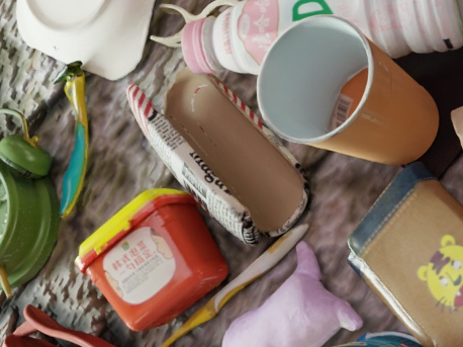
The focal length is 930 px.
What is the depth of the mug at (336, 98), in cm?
59.0
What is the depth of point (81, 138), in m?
0.768
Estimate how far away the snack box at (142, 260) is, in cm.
68.8
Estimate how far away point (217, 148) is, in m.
0.643
